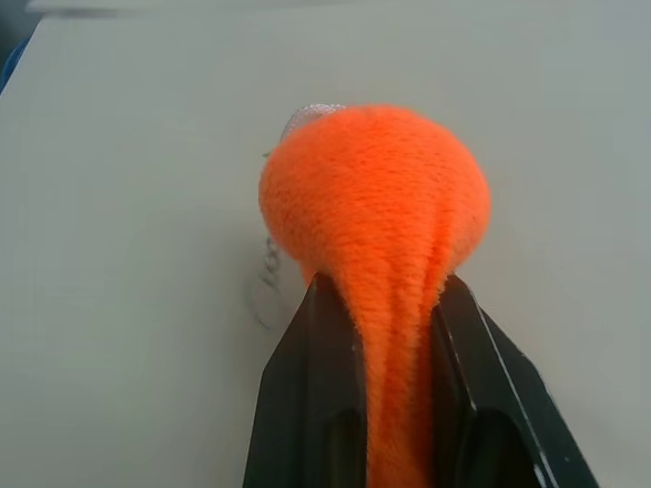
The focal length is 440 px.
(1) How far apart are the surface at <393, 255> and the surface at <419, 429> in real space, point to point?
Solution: ~0.027 m
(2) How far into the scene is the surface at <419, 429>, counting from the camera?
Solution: ~0.066 m
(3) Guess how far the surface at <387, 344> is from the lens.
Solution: ~0.068 m
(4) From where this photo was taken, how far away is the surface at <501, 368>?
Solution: ~0.061 m
